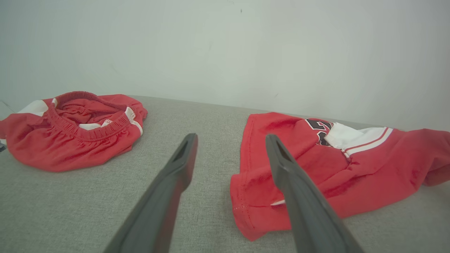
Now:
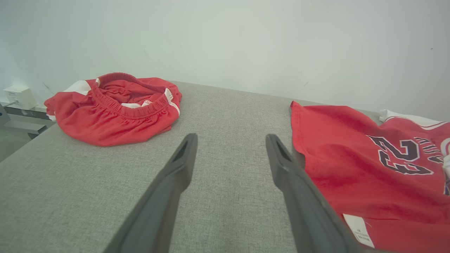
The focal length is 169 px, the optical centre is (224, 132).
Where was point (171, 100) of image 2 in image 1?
[133, 119]
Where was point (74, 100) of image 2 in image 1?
[28, 122]
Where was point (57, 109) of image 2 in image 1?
[9, 132]
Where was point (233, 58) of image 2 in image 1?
[204, 72]
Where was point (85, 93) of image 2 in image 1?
[40, 114]
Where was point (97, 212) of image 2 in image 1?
[45, 245]
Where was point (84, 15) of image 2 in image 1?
[46, 30]
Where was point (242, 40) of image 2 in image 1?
[212, 55]
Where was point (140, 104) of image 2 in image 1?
[100, 124]
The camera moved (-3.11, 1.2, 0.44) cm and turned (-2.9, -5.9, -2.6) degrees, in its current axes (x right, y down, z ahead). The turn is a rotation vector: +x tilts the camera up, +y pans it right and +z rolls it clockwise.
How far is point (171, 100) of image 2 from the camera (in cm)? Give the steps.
Match in image 1: (133, 119)
Lens distortion: small
With the camera's turn undone = (133, 119) rotated by (2.9, 5.9, 2.6) degrees = (155, 108)
Parallax in x = 155 − 171 = -16 px
Pixels from centre = 155 − 224 = -69 px
Depth = (focal length × move right − pixels from centre × move ahead) / parallax = (169 × (-3.11) − (-69) × 0.44) / (-16) = (-525.59 − (-30.36)) / (-16) = -495.23 / (-16) = 31.0 cm
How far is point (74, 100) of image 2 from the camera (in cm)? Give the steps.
Match in image 1: (28, 122)
Lens distortion: too large to triangulate
Depth by eye ≈ 29.0 cm
